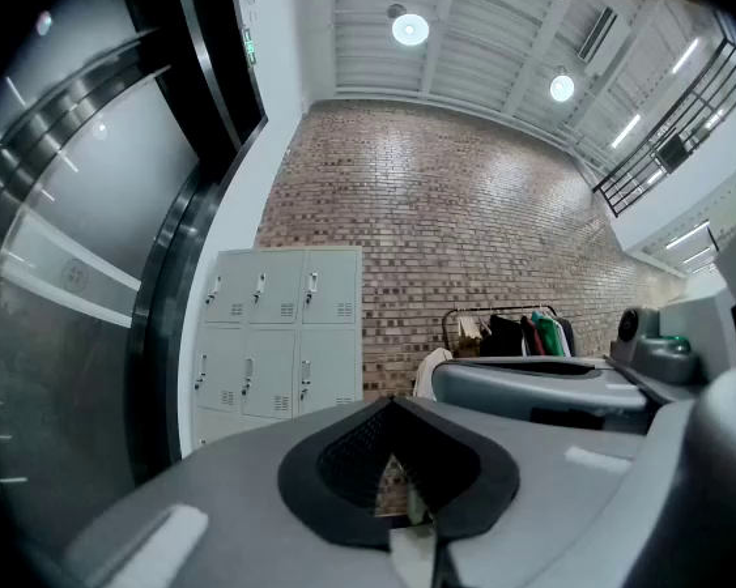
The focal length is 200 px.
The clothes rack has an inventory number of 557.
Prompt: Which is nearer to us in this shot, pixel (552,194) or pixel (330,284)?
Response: pixel (330,284)

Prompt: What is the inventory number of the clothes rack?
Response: The inventory number of the clothes rack is 557.

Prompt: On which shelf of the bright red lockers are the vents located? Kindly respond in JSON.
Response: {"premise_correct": false, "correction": "The lockers are not bright red; they are a pale grey-green, and the vents are slots in their doors."}

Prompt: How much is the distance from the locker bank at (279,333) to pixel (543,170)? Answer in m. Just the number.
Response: 4.20

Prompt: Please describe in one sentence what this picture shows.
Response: A wide-angle view from a robot or gripper camera shows an indoor space with a brick wall, pale lockers, a rack of clothes, dark glass panels at the left, and grey machine parts in the foreground.

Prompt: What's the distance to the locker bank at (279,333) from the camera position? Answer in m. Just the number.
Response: 0.92

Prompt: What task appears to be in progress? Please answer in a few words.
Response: No clear task is evident.

